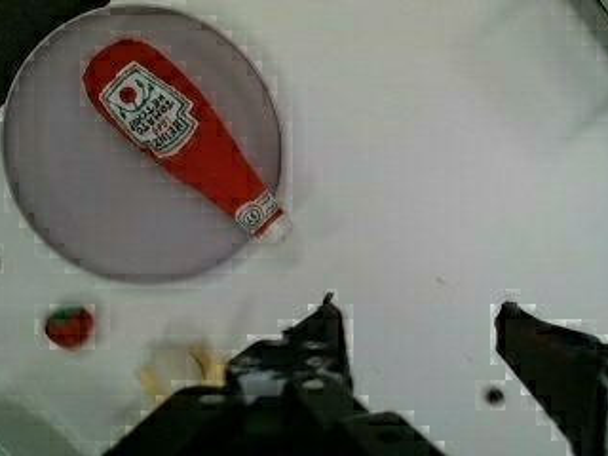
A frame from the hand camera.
### Need depth of the spot at pixel column 21, row 189 from the camera.
[a] 52.1 cm
[b] 12.2 cm
[c] 25.2 cm
a

### Compute the depth of the spot at pixel column 527, row 436 in camera coordinates.
[a] 86.2 cm
[b] 53.2 cm
b

### Which is further into the scene, the spot at pixel column 399, row 430 or the spot at pixel column 133, row 293?
[a] the spot at pixel column 133, row 293
[b] the spot at pixel column 399, row 430
a

### Give me the range from the camera to the pale lilac plate @ column 88, row 208.
[a] 52.6 cm
[b] 26.2 cm
a

### what is distance of the spot at pixel column 388, row 244 to the camera
[a] 53.4 cm
[b] 17.1 cm
[c] 9.7 cm
[d] 30.2 cm
a

### What's the range from the camera to the spot at pixel column 561, row 312?
[a] 53.4 cm
[b] 27.2 cm
[c] 13.8 cm
[d] 7.0 cm
a

### What's the spatial distance between the pale lilac plate @ column 88, row 208 and the spot at pixel column 388, row 244?
[a] 27.1 cm
[b] 17.0 cm
a

